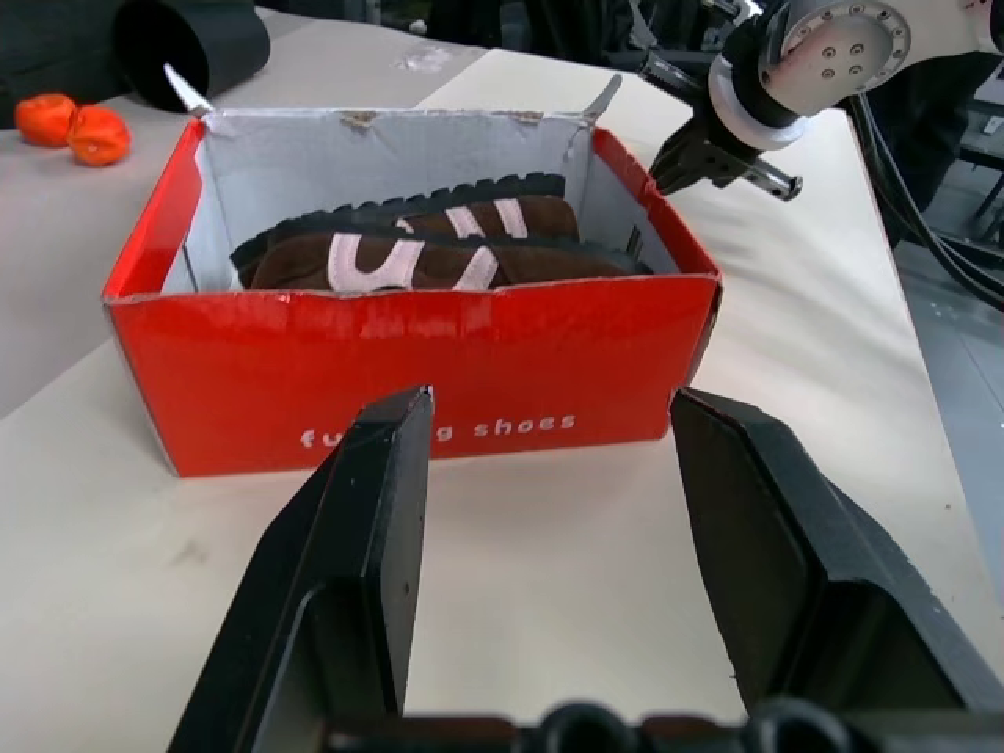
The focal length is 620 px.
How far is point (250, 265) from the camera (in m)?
0.26
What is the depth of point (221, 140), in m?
0.28
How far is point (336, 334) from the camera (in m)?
0.19
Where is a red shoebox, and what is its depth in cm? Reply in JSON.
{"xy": [253, 377], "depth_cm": 19.7}
